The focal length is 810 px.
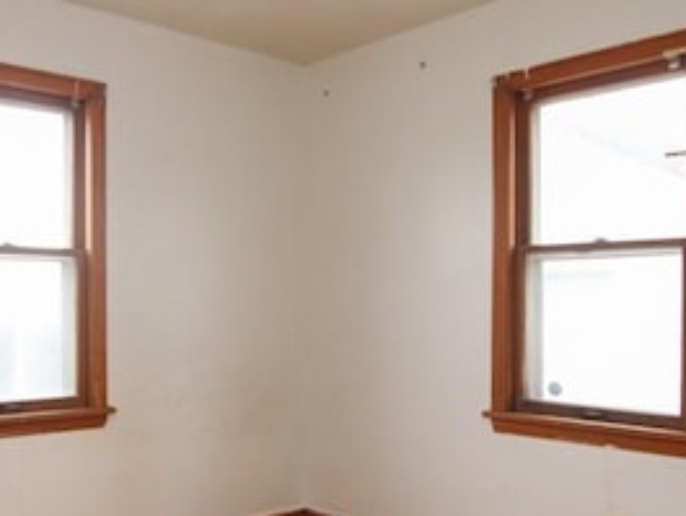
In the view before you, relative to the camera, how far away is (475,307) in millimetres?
4044

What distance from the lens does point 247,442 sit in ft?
14.6

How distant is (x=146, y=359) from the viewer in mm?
3978

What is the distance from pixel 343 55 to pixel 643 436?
2539mm

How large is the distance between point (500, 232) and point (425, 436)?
1.08m

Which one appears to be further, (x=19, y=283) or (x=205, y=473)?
(x=205, y=473)

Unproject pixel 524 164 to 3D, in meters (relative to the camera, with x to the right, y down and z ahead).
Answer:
(0.80, -0.41, 4.02)

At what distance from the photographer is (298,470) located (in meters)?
4.73

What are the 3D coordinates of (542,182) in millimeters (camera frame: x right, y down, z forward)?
(883, -326, 4000)

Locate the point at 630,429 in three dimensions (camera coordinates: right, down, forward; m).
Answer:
(1.15, 0.71, 3.51)

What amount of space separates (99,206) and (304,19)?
4.43 feet

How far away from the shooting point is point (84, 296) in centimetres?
376

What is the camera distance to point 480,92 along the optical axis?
13.4ft

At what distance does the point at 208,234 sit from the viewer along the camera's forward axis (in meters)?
4.35

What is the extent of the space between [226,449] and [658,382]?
83.9 inches

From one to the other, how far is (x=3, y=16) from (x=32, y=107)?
15.8 inches

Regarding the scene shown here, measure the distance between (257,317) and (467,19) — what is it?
184cm

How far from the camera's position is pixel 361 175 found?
4.58 meters

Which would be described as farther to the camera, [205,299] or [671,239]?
[205,299]

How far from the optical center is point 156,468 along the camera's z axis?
398 centimetres
